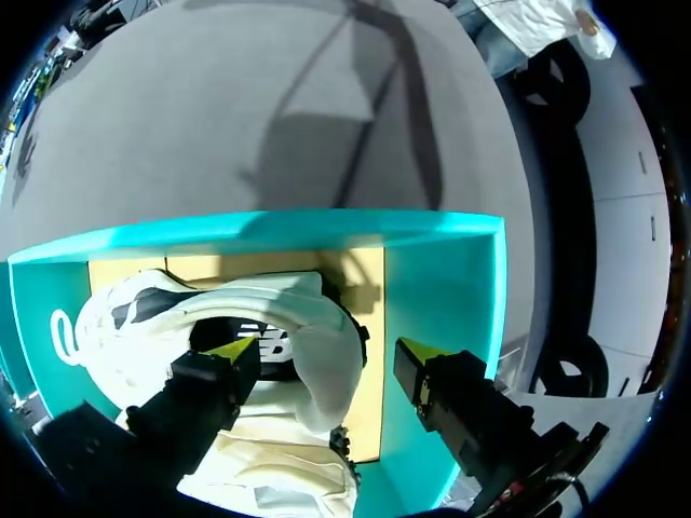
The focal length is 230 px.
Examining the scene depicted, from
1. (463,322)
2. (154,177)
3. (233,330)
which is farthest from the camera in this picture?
(154,177)

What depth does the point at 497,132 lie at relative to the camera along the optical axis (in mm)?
252

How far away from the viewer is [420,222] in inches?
2.81

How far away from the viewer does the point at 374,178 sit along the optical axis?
216 millimetres

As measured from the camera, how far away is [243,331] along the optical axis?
0.146m

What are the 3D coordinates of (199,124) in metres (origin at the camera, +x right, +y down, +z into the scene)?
(-0.151, -0.145, 0.182)

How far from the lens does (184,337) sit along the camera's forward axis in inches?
3.73

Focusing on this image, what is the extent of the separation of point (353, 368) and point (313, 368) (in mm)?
22

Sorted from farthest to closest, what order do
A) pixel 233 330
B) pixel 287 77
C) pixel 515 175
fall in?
pixel 515 175
pixel 287 77
pixel 233 330

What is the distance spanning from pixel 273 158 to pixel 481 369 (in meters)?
0.223

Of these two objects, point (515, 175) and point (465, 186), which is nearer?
point (465, 186)

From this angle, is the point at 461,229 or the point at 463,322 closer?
the point at 461,229

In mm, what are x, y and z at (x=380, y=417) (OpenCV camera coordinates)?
(49, 183, 215)

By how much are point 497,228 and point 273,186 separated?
18.3 centimetres

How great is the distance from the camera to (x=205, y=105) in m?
0.182

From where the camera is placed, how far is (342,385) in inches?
3.43

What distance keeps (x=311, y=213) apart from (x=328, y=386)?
2.68 inches

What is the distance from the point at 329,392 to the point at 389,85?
308mm

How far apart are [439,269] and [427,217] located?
6.4cm

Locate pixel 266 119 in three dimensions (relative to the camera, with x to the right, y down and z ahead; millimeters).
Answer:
(-74, -143, 195)

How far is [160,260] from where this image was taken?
0.171 meters

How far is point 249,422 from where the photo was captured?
0.509 feet

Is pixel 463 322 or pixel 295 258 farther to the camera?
pixel 295 258
